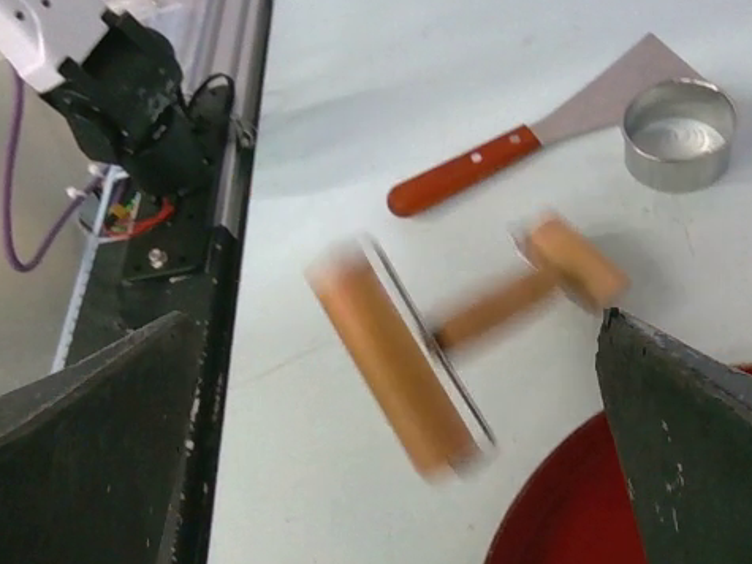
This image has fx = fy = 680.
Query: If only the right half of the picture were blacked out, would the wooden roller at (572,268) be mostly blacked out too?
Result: Yes.
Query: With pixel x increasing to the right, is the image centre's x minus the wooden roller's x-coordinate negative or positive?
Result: Negative.
